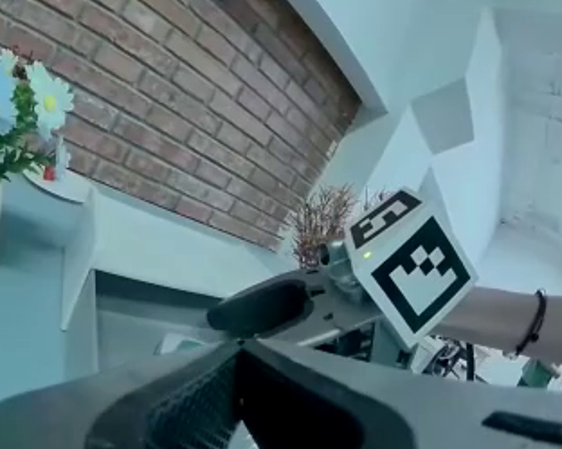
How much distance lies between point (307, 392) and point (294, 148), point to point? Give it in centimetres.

It comes to 90.0 cm.

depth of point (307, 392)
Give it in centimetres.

Close to 7.2 cm.

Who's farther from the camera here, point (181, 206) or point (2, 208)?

It would be point (181, 206).

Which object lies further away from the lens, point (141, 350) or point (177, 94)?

I think point (177, 94).

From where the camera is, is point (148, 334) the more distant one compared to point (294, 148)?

No

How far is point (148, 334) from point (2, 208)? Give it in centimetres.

Straight line: 24.6 cm.

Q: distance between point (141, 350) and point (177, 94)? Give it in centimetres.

59.4 cm or so.

